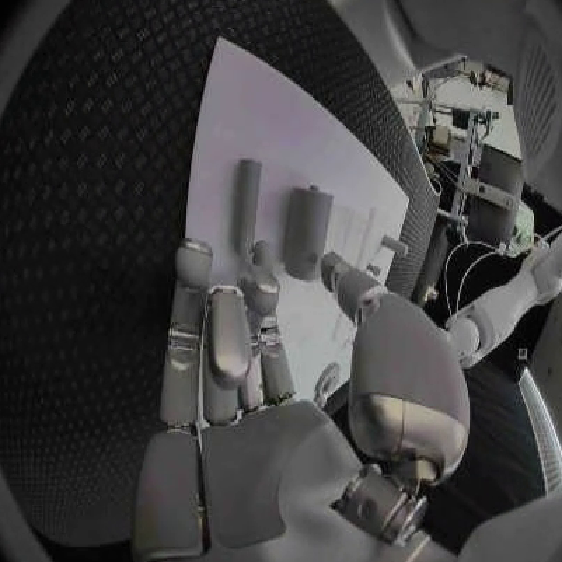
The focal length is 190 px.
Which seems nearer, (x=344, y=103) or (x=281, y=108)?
(x=281, y=108)

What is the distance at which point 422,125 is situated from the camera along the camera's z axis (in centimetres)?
94.1

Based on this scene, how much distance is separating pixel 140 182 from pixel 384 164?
286 millimetres

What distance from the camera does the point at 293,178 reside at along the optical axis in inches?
5.88

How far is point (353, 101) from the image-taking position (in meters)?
0.158

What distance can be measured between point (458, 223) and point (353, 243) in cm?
122.3

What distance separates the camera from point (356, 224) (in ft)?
0.737

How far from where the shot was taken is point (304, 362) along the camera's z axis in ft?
0.850

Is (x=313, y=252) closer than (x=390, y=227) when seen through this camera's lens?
Yes

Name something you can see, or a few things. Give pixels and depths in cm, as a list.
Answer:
- bar (245,196): 12.3 cm

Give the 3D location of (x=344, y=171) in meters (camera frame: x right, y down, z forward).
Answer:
(0.066, -0.095, 0.181)

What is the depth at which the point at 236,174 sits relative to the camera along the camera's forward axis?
0.121 m

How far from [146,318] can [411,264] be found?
621mm

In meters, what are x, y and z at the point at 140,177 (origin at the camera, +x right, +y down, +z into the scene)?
(-0.085, -0.050, 0.090)

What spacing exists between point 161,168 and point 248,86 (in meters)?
0.072

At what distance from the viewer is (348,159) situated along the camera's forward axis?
179mm

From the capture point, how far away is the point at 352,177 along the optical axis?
7.56 inches

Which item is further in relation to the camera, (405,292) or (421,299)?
(421,299)
